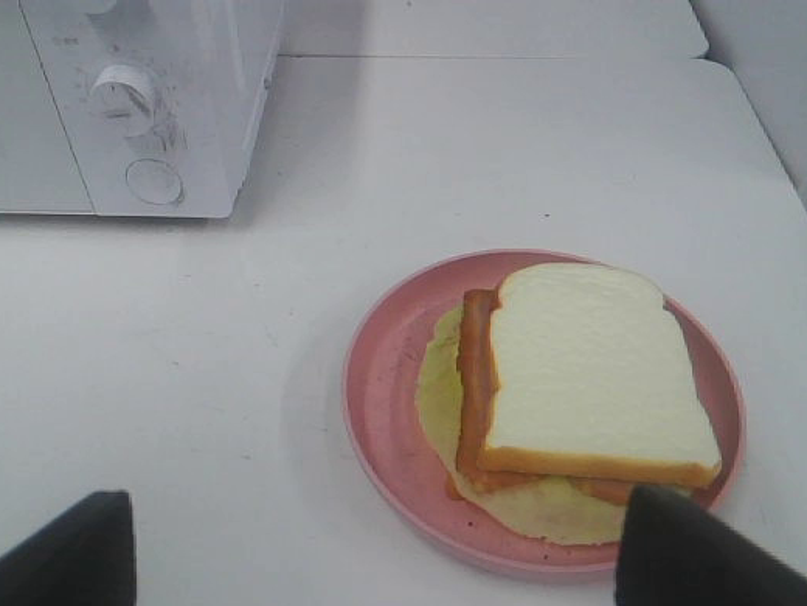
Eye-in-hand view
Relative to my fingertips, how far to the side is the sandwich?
Right by 92mm

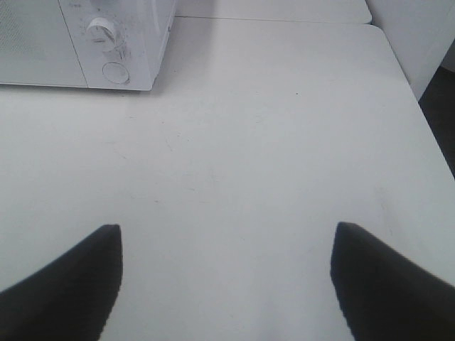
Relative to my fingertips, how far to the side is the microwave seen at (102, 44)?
Left by 148mm

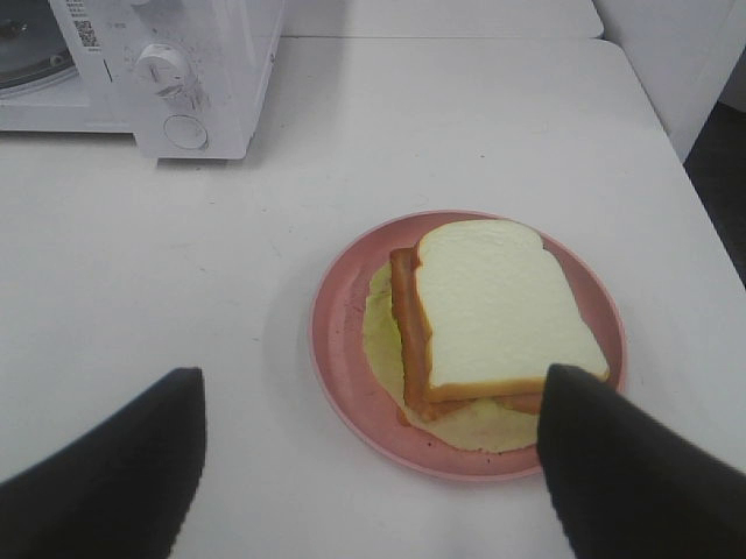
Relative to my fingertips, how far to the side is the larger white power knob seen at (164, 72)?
Left by 148mm

